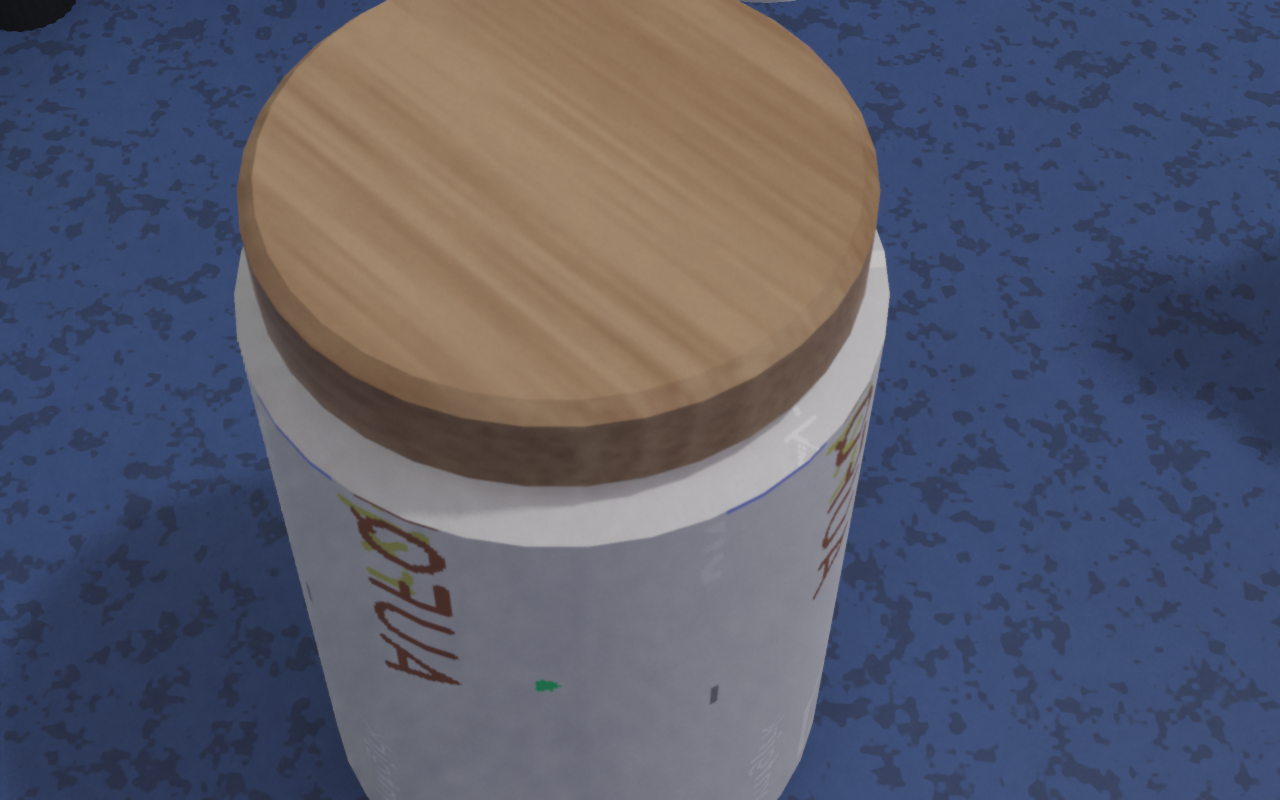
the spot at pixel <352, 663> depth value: 0.247 meters
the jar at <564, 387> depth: 0.190 meters
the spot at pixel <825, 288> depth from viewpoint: 0.199 meters
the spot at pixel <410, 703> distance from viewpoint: 0.242 meters
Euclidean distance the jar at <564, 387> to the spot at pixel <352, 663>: 0.075 meters
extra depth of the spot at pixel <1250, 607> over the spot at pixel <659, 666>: 0.094 meters
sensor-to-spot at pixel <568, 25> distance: 0.224 meters
